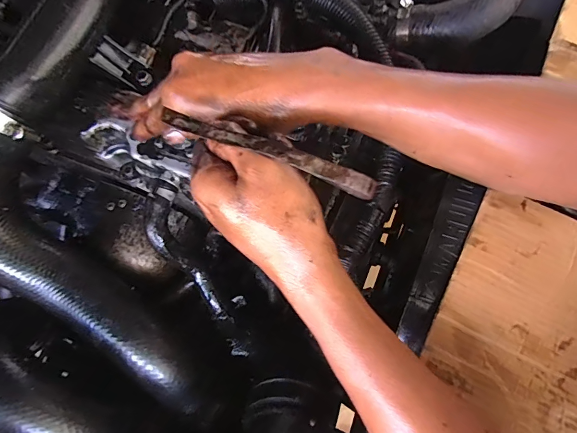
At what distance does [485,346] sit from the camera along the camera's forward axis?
299 mm

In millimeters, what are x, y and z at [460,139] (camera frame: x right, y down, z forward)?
(135, -60, 294)

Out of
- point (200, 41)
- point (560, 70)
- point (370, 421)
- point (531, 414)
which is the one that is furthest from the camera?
point (200, 41)

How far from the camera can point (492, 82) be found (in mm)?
289

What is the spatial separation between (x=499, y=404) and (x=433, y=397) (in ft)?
0.330

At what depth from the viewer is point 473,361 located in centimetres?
29.6

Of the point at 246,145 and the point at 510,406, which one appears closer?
the point at 246,145

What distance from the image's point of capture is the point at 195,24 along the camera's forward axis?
1.545ft

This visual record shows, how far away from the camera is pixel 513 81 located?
0.286 m

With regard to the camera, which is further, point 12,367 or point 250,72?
point 12,367

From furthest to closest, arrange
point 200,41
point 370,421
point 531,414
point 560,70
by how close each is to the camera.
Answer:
point 200,41 → point 560,70 → point 531,414 → point 370,421

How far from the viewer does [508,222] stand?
32.3 centimetres

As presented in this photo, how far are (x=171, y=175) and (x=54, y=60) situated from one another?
139mm

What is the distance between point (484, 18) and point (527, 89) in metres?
0.143

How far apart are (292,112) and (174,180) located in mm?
151

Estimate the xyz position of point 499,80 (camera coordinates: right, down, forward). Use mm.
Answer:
(162, -104, 289)

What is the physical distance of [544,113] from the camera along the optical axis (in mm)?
274

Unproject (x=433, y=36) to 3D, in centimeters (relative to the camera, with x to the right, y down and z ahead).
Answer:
(15.1, -18.5, 39.8)

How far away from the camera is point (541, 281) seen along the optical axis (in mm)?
309

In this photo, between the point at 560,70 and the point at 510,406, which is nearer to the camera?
the point at 510,406

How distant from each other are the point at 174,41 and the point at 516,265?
0.432 m

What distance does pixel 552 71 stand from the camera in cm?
34.9

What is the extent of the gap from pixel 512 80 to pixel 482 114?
1.30 inches
